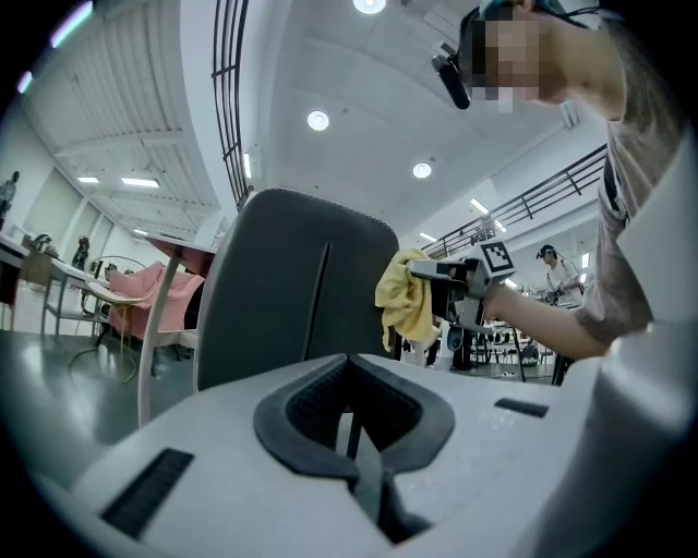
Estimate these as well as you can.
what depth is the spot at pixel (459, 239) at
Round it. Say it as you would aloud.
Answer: four hundred sixty-seven centimetres
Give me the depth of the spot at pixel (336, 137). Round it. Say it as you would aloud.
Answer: four hundred twenty-two centimetres
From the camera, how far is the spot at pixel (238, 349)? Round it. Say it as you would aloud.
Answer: twenty-two centimetres
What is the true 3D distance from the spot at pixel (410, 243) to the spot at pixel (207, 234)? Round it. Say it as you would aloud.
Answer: eight hundred eighty-seven centimetres
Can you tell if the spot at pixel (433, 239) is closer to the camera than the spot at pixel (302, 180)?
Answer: no
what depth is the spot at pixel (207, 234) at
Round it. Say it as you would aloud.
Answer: two hundred forty-one centimetres
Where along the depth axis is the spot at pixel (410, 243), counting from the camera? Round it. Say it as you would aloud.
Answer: eight hundred eighty-one centimetres
